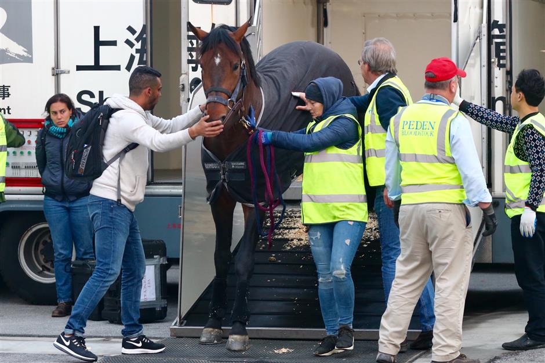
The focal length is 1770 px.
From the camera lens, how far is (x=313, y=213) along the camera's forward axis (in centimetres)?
1110

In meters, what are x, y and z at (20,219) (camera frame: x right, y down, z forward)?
(-2.33, 0.35, 16.34)

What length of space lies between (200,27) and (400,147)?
5123 millimetres

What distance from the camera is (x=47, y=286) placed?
16.5m

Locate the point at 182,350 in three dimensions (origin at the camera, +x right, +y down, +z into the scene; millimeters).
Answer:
(-597, 1117, 11719)

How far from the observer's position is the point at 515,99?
11797mm

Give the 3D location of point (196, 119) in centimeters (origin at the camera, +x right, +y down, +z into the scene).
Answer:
(-52, -42, 1213)

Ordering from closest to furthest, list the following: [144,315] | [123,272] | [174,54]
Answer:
[123,272] → [144,315] → [174,54]

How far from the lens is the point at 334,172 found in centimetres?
1112

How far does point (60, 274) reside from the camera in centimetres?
1546

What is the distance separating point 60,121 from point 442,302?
5937mm

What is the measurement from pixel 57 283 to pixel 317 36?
560 cm

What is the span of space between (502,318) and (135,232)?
383cm

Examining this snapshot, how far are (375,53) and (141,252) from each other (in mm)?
2059

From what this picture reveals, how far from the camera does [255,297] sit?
13125 mm

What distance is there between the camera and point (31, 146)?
1606 cm

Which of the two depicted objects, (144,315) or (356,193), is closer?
(356,193)

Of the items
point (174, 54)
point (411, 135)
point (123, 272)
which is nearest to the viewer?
point (411, 135)

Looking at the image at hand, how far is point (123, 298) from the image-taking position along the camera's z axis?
39.0 feet

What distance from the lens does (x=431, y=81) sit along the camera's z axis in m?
10.3

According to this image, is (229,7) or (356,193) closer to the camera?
(356,193)

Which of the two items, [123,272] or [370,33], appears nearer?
[123,272]

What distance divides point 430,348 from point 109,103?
8.64ft
